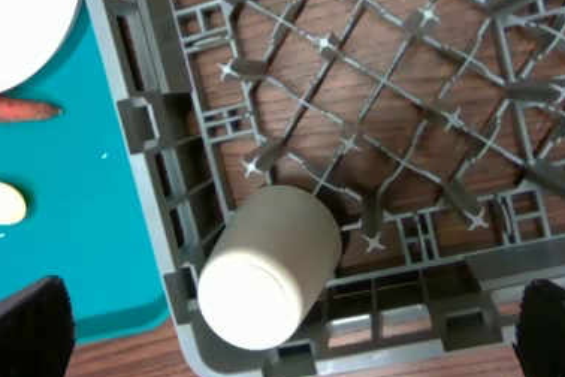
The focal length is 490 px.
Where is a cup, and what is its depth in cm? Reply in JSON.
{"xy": [275, 256], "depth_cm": 24.6}
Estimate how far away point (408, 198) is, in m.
0.325
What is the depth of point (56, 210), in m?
0.372
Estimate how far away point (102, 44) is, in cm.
25.1
